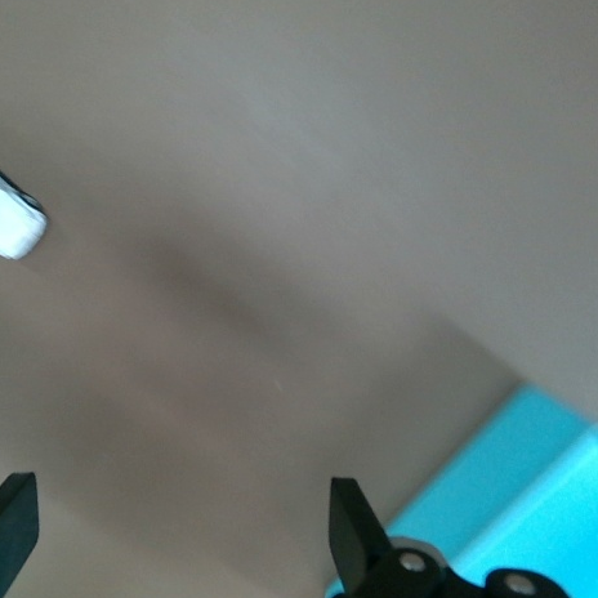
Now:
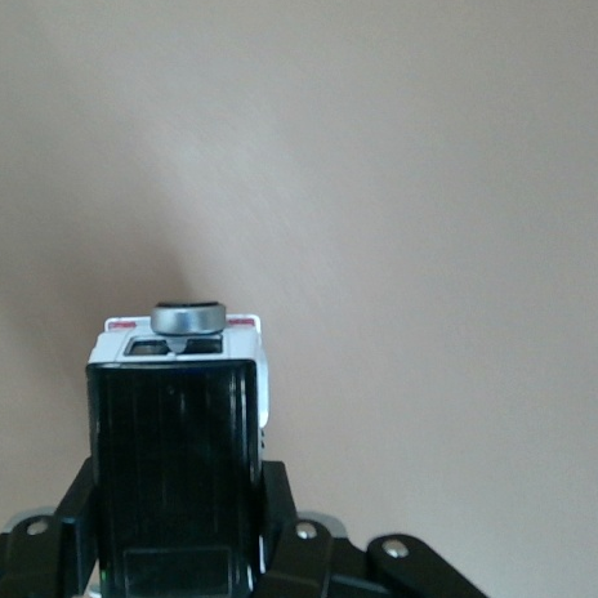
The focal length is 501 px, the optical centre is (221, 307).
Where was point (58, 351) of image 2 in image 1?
[115, 230]
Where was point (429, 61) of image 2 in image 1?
out of view
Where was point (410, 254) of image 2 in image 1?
[317, 67]
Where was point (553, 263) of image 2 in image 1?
[431, 25]
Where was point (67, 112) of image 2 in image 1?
[58, 76]
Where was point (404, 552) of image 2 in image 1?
on the gripper
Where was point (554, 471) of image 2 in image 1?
[499, 183]
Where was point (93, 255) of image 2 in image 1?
[111, 160]
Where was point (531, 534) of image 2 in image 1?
[500, 238]
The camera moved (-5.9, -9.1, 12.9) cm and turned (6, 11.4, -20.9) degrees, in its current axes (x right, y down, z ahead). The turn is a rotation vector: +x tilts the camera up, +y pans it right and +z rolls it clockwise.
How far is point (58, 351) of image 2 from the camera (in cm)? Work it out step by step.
Match in image 1: (115, 230)
Lens distortion: small
Without the rotation = (115, 230) rotated by (-6, -11.4, 20.9) degrees = (37, 227)
Shift in y = 227 - 351 = -124 px
Pixels from centre = 227 - 307 = -80 px
Depth = (focal length * move down - pixels from centre * move ahead) / shift = (501 * (-9.1) - (-80) * 12.9) / (-124) = (-4559.1 - (-1032)) / (-124) = -3527.1 / (-124) = 28.4 cm
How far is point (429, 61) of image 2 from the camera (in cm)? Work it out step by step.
Match in image 1: out of view, so can't triangulate
Estimated depth ~ 27.4 cm
